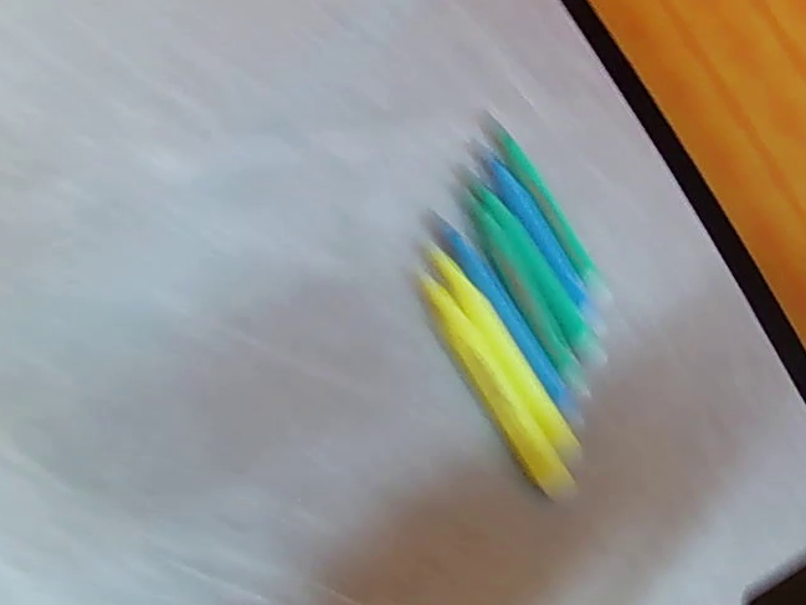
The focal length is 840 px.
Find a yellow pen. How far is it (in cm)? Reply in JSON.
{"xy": [543, 466], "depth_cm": 40.2}
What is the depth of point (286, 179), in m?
0.384
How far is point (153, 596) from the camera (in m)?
0.242
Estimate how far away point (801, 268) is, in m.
0.747
